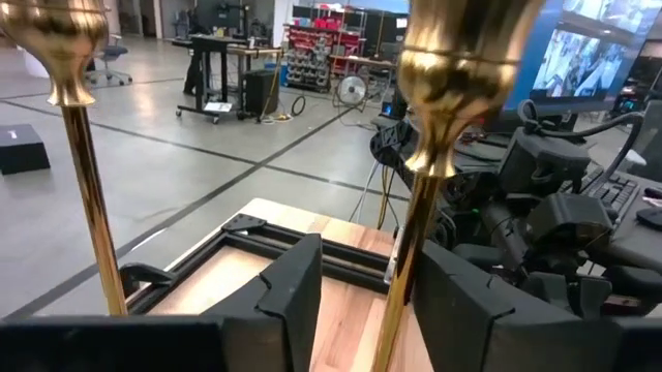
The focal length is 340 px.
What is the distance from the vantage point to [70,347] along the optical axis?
0.117 feet

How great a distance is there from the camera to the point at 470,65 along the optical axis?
62 millimetres

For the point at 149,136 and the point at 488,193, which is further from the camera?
the point at 149,136

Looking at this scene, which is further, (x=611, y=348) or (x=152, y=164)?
(x=152, y=164)

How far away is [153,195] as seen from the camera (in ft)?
7.706

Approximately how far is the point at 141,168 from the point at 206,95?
61.47 inches

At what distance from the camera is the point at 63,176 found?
2.479 metres

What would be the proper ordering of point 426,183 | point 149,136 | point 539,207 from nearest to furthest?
point 426,183, point 539,207, point 149,136

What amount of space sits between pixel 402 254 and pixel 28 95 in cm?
504.2

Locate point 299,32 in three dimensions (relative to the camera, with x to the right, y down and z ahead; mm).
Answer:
(-462, -2113, 4502)

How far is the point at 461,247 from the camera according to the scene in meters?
0.298

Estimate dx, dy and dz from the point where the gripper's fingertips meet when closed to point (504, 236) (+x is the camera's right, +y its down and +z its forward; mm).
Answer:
(163, 29, 229)

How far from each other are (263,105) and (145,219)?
219.7cm

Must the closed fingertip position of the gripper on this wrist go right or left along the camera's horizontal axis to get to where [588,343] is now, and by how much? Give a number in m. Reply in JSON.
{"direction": "right", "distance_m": 0.020}

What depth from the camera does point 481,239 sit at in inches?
16.48

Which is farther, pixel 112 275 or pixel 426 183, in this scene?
pixel 112 275

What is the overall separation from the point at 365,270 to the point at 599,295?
0.316 metres

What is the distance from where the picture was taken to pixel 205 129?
11.918 feet

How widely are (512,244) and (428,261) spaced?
0.281 meters

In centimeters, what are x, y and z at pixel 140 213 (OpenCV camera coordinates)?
(-124.4, 15.7, 213.9)

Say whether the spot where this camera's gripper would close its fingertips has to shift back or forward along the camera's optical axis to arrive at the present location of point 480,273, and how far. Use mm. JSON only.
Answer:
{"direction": "back", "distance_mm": 33}

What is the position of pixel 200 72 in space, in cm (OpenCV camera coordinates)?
(-150.0, -130.6, 374.3)

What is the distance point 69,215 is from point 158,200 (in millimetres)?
504

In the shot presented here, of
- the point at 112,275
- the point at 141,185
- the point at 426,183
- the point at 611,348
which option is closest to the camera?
the point at 611,348

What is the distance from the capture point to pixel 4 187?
225.2 cm

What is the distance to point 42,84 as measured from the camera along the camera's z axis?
4.250 m

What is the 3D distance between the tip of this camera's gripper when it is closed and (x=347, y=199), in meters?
2.447
